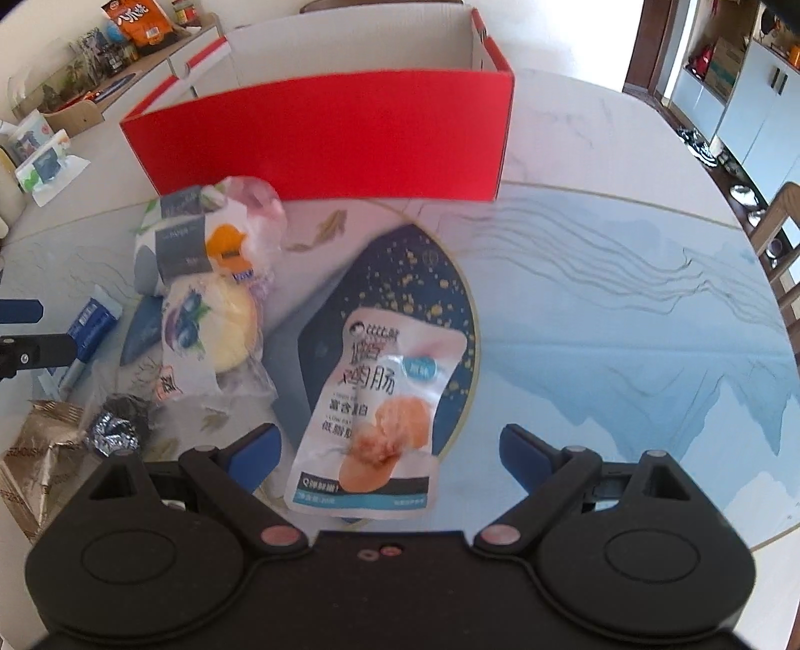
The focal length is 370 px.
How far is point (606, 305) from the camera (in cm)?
21.7
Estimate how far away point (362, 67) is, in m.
0.34
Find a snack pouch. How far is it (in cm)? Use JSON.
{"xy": [365, 459], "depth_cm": 17.0}
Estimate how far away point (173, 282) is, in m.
0.20
